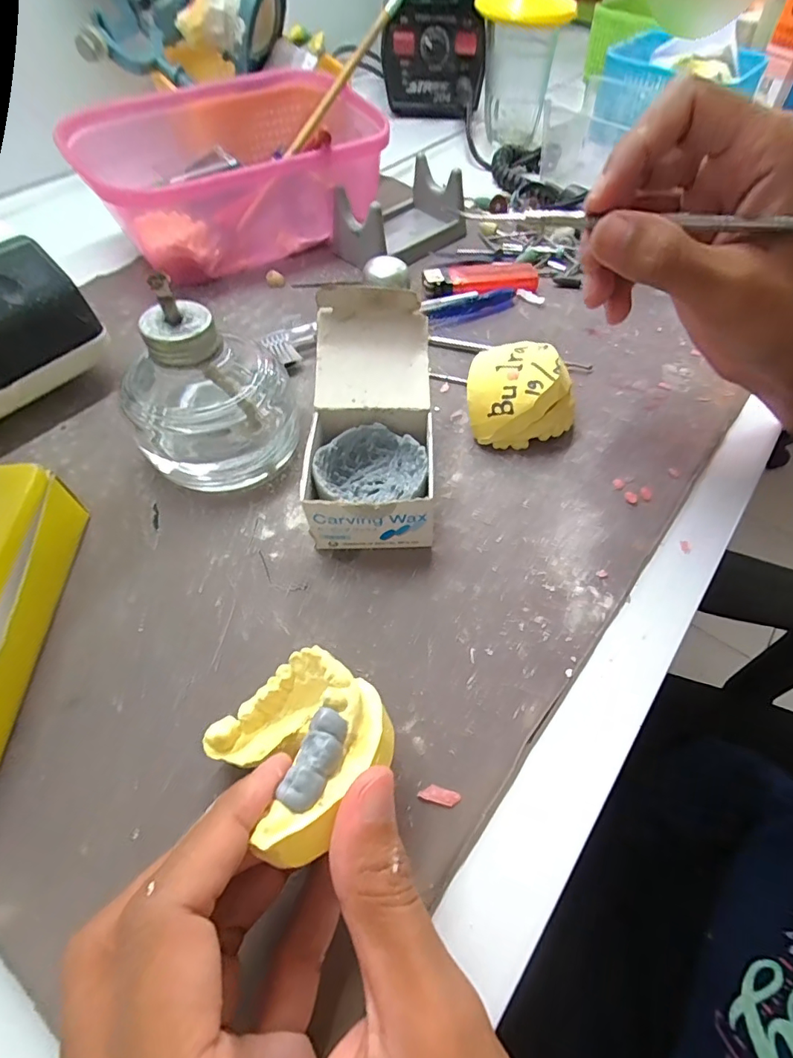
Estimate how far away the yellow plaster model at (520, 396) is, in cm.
26.1
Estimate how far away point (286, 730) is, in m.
0.134
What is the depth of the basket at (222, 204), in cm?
34.8
